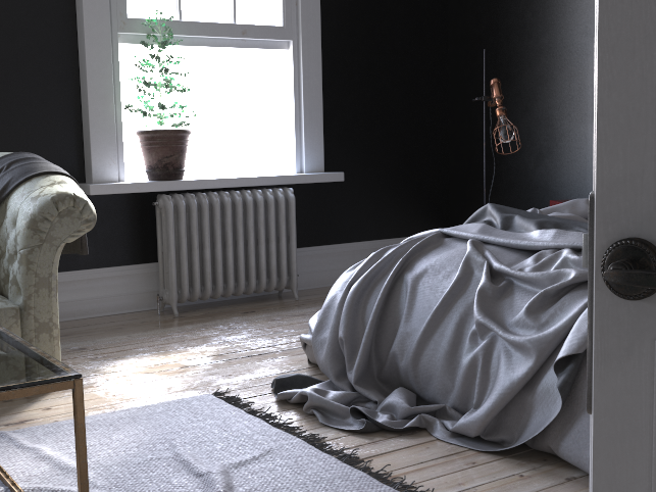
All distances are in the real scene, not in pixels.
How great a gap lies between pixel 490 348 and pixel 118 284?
3441 millimetres

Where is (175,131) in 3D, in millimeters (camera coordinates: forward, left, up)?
(6023, 1014, 765)

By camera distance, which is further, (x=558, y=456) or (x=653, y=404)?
(x=558, y=456)

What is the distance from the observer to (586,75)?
21.5ft

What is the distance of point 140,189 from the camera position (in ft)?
19.6

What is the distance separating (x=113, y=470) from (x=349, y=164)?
4.39 meters

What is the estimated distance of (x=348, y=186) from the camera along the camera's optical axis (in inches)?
286

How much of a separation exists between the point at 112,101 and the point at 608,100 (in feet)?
17.1

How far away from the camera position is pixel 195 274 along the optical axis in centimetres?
616

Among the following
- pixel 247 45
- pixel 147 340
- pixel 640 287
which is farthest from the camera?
pixel 247 45

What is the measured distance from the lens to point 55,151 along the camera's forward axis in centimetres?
593

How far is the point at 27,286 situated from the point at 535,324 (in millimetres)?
2367

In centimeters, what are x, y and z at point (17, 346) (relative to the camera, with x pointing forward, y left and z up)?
(271, 93, -30)

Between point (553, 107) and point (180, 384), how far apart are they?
3846 mm

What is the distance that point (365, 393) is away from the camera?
3844 mm

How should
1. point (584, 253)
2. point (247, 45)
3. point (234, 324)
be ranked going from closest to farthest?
1. point (584, 253)
2. point (234, 324)
3. point (247, 45)

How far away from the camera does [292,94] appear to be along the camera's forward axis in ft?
22.3

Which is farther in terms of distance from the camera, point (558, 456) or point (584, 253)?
point (558, 456)

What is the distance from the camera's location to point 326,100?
7.09m

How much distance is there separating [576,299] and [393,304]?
0.99m

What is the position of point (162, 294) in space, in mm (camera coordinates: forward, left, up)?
(6155, 1128, -331)

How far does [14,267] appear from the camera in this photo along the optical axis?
4363mm
